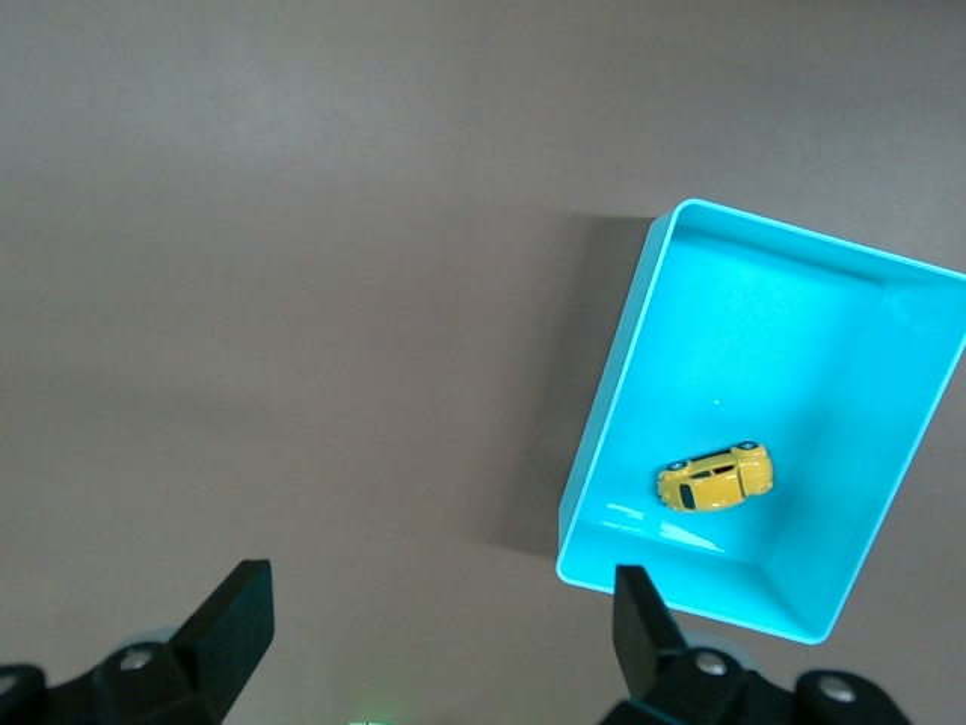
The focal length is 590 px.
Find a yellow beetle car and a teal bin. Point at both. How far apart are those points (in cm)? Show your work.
Yellow beetle car: pixel (713, 482), depth: about 52.9 cm
Teal bin: pixel (782, 336), depth: about 53.2 cm
Offset in the image plane: about 14.8 cm
Depth offset = 53.2 - 52.9 = 0.3 cm
Total distance = sqrt(offset in the image plane^2 + depth offset^2) = sqrt(14.8^2 + 0.3^2) = 14.8 cm
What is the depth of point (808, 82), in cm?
48.7
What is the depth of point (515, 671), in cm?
62.2
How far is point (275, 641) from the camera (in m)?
0.624
